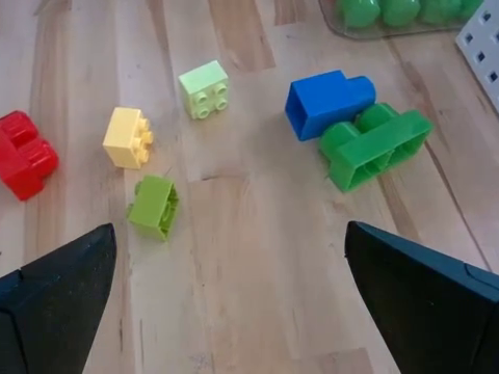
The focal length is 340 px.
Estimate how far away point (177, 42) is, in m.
0.30
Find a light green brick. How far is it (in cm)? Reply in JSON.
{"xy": [205, 83], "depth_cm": 24.3}
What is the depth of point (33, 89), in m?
0.29
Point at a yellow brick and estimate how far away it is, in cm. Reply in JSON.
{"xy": [129, 136], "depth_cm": 22.8}
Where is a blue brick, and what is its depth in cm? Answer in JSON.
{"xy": [330, 98], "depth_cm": 23.1}
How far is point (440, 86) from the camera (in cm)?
26.6
